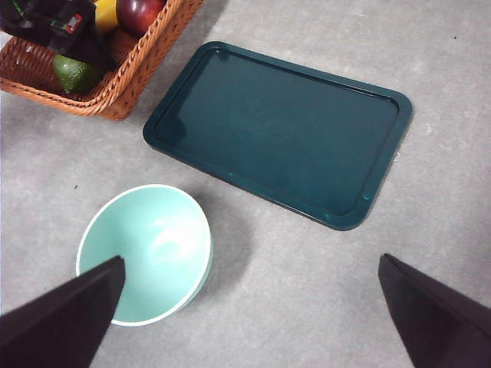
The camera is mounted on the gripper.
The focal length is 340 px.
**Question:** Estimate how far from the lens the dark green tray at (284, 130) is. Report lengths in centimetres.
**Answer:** 37.4 centimetres

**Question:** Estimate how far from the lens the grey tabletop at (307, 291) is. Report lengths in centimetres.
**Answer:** 30.7 centimetres

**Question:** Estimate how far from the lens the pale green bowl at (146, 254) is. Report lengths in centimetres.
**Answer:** 34.4 centimetres

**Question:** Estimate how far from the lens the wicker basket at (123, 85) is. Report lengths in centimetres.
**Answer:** 37.4 centimetres

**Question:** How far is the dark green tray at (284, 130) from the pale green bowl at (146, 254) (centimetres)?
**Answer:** 19.1 centimetres

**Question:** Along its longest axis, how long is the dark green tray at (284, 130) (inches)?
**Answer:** 10.6 inches

